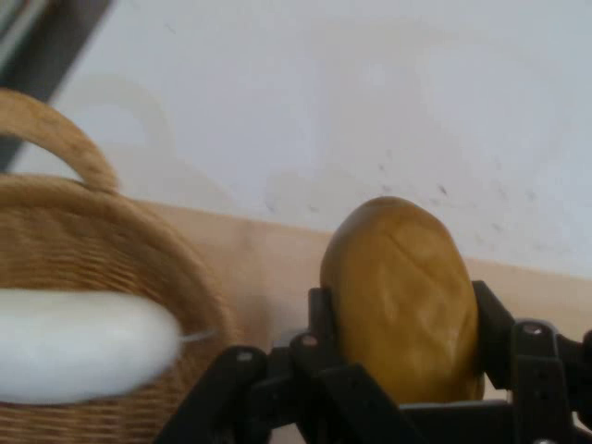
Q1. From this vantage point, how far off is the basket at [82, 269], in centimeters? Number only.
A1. 33.1

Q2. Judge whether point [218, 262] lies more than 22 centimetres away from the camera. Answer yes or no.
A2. Yes.

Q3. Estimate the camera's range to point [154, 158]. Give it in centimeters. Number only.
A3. 39.5

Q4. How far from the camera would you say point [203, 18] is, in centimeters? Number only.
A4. 45.2

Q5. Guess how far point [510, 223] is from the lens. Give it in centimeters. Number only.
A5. 37.5

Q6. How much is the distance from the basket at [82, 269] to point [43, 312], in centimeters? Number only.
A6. 4.8

